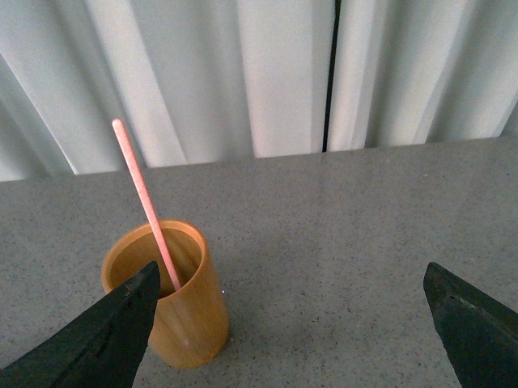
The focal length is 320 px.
the pink stick distance from fingertips (centimetres):
20
